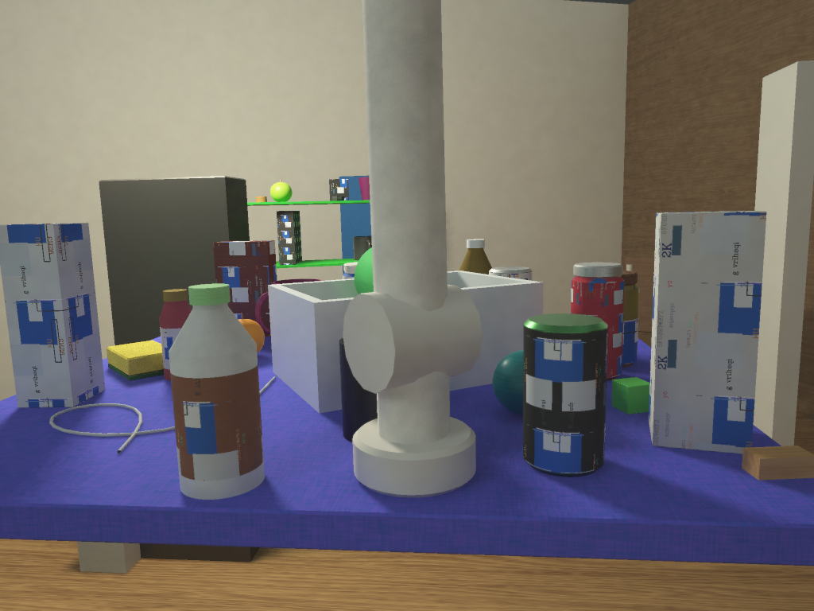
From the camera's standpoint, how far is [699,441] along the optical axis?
1.739 ft

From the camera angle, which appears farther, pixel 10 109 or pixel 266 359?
pixel 10 109

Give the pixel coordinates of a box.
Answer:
[51, 313]

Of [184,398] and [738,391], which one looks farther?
[738,391]

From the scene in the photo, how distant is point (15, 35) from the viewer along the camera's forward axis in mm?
3442

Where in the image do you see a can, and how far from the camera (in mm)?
(564, 393), 471 mm

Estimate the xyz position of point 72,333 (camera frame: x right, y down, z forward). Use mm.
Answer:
(-383, 32, 699)

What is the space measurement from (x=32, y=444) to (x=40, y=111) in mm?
3645

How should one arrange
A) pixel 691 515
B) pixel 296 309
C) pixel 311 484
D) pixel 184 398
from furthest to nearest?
pixel 296 309, pixel 311 484, pixel 184 398, pixel 691 515

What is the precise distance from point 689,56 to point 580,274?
12.176 ft

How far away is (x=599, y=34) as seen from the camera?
430.5cm

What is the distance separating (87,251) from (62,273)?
0.06 meters

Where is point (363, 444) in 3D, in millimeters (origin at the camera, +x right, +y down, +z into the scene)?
(-34, 107, 473)

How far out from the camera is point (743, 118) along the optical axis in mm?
3393

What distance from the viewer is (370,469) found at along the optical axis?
0.46 m

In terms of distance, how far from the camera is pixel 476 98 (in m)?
4.15

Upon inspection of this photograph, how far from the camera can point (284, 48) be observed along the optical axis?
12.480 feet

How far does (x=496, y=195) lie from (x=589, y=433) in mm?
3932

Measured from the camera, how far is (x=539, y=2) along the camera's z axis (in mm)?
4165
